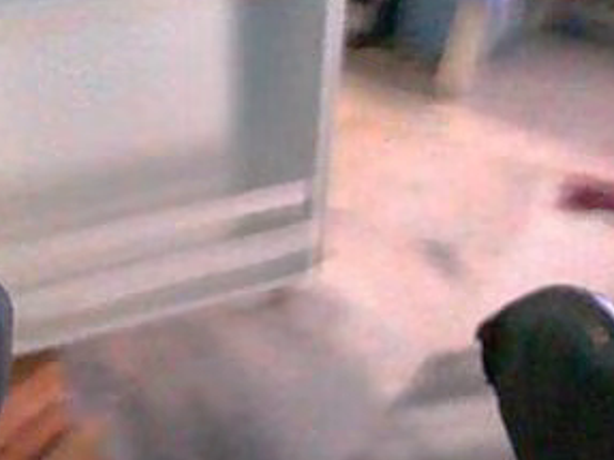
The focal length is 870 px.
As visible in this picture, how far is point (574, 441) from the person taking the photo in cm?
8.8

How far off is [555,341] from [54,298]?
2.526 ft

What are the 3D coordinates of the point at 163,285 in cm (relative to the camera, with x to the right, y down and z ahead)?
(-14.9, 5.8, 88.3)

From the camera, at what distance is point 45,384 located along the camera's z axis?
2.995ft

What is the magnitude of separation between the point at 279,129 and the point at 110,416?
0.434 metres

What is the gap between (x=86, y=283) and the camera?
831 millimetres

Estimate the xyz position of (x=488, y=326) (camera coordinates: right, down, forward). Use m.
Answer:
(0.021, 0.012, 0.108)

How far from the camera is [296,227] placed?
951 millimetres

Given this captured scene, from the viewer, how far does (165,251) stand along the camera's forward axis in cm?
89.1

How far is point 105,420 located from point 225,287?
0.889 feet

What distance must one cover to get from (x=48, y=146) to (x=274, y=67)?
246mm

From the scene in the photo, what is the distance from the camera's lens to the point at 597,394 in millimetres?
84

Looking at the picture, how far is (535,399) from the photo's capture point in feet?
0.313

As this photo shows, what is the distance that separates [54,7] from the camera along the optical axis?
2.359 ft

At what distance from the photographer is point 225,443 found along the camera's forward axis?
1.056m

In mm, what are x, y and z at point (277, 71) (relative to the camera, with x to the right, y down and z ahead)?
(-33, -163, 902)

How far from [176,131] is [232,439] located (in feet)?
1.291
